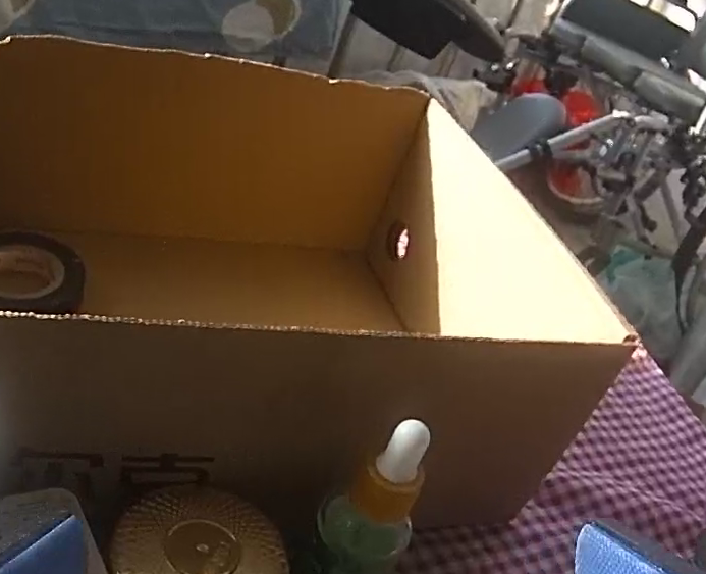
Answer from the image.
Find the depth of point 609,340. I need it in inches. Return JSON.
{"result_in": 10.8}

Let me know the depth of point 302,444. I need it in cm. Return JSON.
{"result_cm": 23.7}

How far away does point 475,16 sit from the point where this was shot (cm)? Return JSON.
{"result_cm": 121.6}

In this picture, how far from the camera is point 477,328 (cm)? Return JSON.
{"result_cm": 35.2}

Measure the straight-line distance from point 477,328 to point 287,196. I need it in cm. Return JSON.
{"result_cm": 13.2}

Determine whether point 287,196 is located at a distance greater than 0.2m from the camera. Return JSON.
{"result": true}

